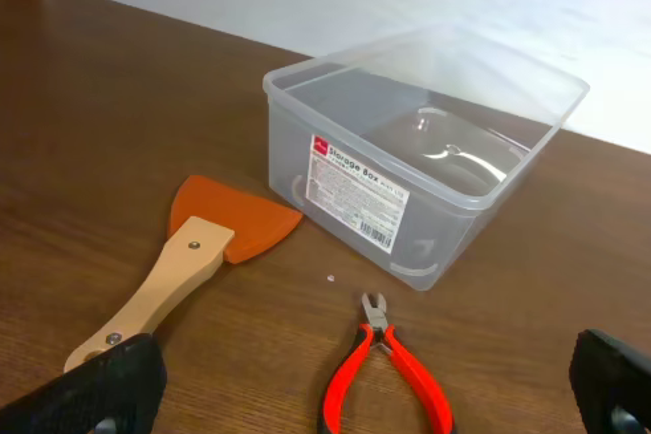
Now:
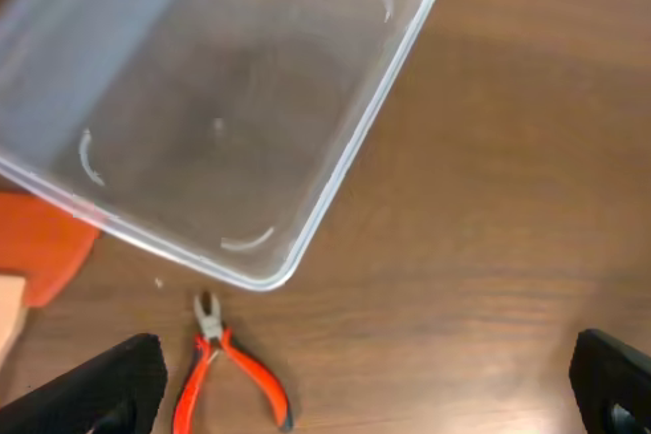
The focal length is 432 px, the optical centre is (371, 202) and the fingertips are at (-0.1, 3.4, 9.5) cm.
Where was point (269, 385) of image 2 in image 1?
[434, 391]
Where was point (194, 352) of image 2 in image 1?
[355, 338]
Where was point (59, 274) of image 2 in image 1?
[259, 238]
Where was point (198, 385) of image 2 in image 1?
[356, 366]
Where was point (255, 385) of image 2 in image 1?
[415, 391]
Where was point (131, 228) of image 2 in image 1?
[375, 148]
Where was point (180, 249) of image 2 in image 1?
[407, 164]
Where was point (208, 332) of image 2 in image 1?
[373, 322]
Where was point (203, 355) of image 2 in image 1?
[366, 339]
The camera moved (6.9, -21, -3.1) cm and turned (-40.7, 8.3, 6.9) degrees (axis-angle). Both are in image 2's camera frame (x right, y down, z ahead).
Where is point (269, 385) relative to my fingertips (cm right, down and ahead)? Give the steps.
Same point in image 1: (434, 391)
Lens distortion: small
Without the rotation = (434, 391) rotated by (40.7, -8.3, -6.9) degrees = (370, 64)
Parallax in y = 64 − 385 = -321 px
Pixels from centre = 64 − 202 = -138 px
Depth = (focal length × move down − pixels from centre × move ahead) / parallax = (432 × (-21) − (-138) × (-3.1)) / (-321) = (-9072 − 427.8) / (-321) = -9499.8 / (-321) = 29.6 cm
Right of the camera = (x − centre x) × depth / focal length = (269 − 371) × 29.6 / 432 = -7.0 cm
Down from the camera = (y − centre y) × depth / focal length = (385 − 202) × 29.6 / 432 = 12.5 cm
Offset = (right, down, depth) − fingertips = (-7.0, 12.5, 29.6) − (-0.1, 3.4, 9.5) = (-6.9, 9.1, 20.1) cm
Would the fingertips close on that exact spot? no
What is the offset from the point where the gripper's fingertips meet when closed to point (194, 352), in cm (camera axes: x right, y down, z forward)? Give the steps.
Same point in image 1: (355, 338)
Lens distortion: small
Without the rotation = (355, 338) rotated by (40.7, -8.3, -6.9) degrees = (285, 22)
Parallax in y = 22 − 352 = -330 px
Pixels from centre = 22 − 202 = -180 px
Depth = (focal length × move down − pixels from centre × move ahead) / parallax = (432 × (-21) − (-180) × (-3.1)) / (-330) = (-9072 − 558) / (-330) = -9630 / (-330) = 29.2 cm
Right of the camera = (x − centre x) × depth / focal length = (194 − 371) × 29.2 / 432 = -12.0 cm
Down from the camera = (y − centre y) × depth / focal length = (352 − 202) × 29.2 / 432 = 10.1 cm
Offset = (right, down, depth) − fingertips = (-12.0, 10.1, 29.2) − (-0.1, 3.4, 9.5) = (-11.9, 6.7, 19.7) cm
Would the fingertips close on that exact spot? no
